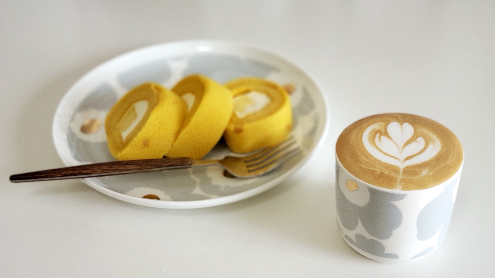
Which would measure longer end to end, the fork at (166, 164) or the ceramic mug at (392, 217)? Tell me briefly.
=> Going with the fork.
The yellow cake roll slice at (201, 116) — how wide is it in reality? Tell me briefly.
=> About 0.058 metres across.
